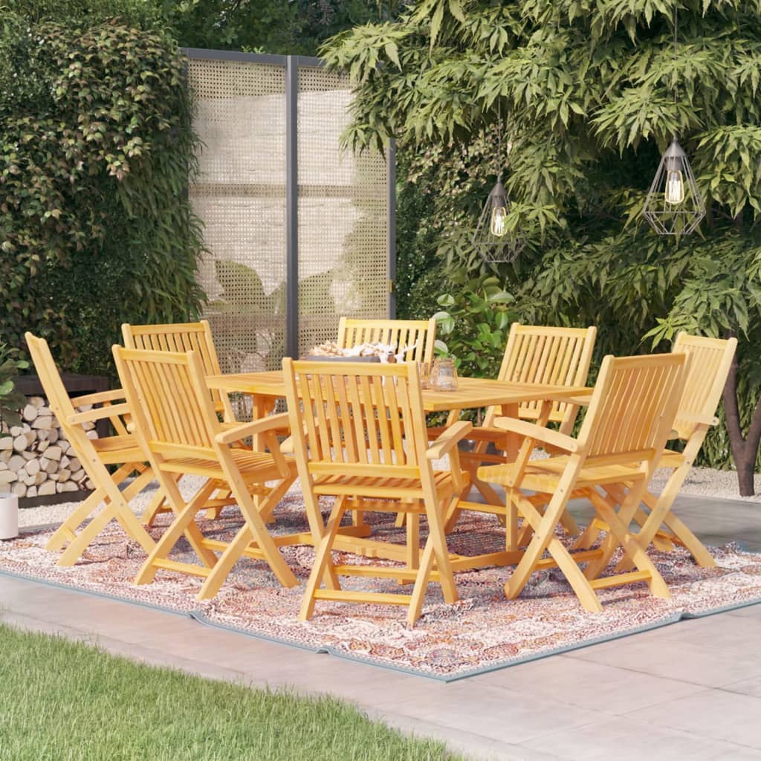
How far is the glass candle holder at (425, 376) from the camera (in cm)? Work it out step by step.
Edge pixels: (425, 362), (423, 389)
Actual span ≈ 12.2 cm
Span in the image = √((425 - 423)² + (389 - 362)²) = 27 px
Focal length ≈ 1380 px
Distance from the camera = focal length · actual span / span in the image = 1380 · 12.2 / 27 = 623.6 cm
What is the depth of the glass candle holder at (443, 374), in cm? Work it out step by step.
Edge pixels: (443, 357), (443, 391)
Actual span ≈ 14.6 cm
Span in the image = 391 - 357 = 34 px
Distance from the camera = focal length · actual span / span in the image = 1380 · 14.6 / 34 = 592.6 cm
